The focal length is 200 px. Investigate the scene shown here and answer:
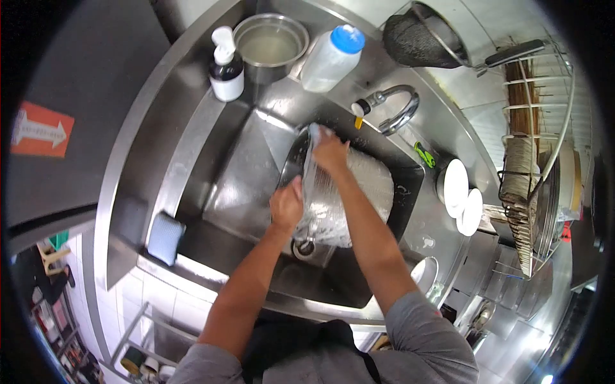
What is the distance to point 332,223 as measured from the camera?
0.52 meters

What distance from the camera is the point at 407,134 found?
1.725 feet

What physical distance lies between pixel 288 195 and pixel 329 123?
0.31m

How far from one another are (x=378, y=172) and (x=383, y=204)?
95 mm

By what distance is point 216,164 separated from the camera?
0.69 m

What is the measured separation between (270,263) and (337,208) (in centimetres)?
22.1

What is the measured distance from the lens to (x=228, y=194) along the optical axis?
2.467 ft

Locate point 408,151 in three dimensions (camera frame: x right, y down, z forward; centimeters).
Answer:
(31.3, -15.2, 53.4)

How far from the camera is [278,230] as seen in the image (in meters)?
0.42

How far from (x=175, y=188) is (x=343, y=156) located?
394mm

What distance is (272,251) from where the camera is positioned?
1.319 ft

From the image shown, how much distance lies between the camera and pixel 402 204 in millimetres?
615

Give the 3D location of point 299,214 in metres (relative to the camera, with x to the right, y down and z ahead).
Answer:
(-0.017, 0.030, 0.443)

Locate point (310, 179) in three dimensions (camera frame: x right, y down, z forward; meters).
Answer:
(0.009, -0.050, 0.471)

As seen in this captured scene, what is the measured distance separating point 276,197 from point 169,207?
0.26 m

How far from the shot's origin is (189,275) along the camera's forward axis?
14.18 inches

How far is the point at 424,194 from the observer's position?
22.75 inches

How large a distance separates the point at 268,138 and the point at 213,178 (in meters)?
0.27
